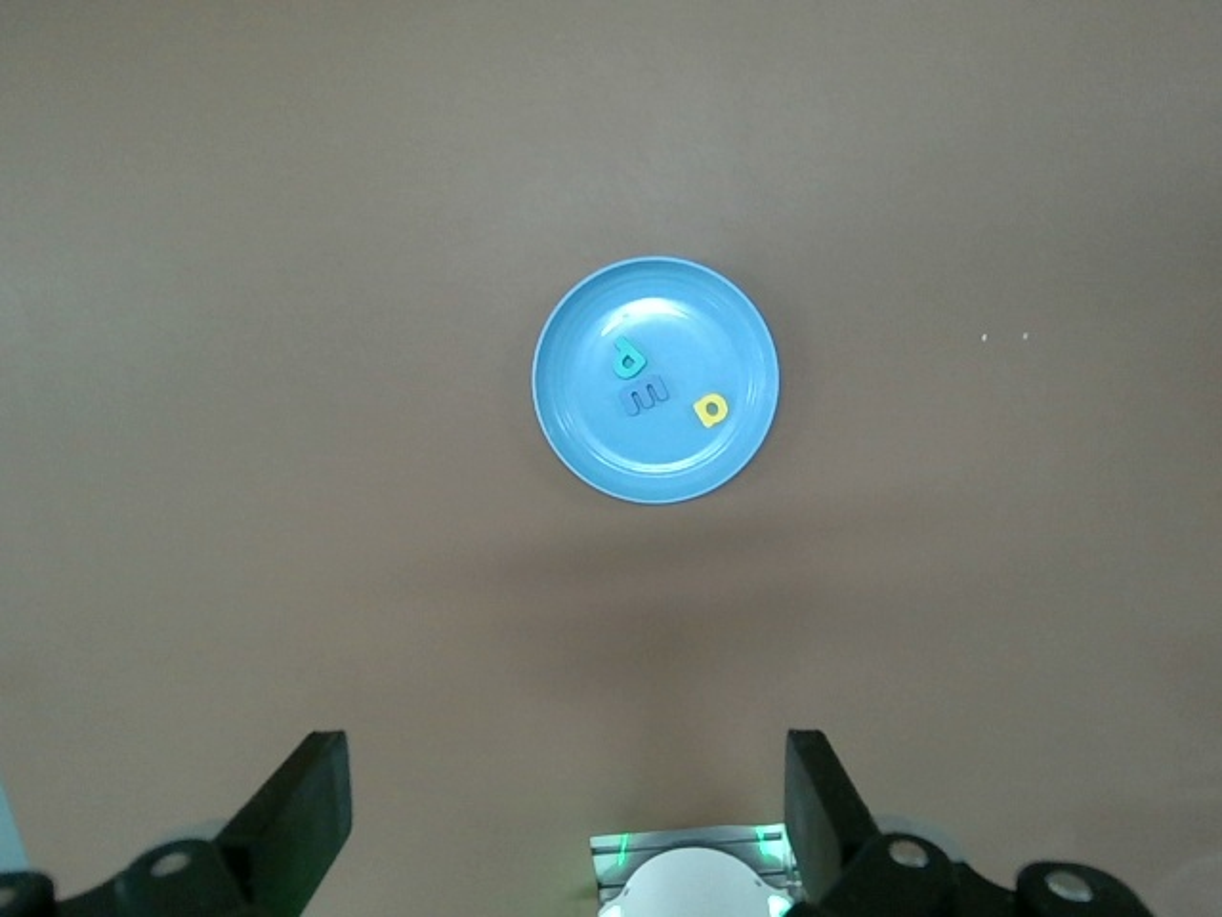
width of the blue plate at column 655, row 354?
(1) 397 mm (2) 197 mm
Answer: 2
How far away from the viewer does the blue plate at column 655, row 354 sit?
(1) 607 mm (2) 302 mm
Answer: 1
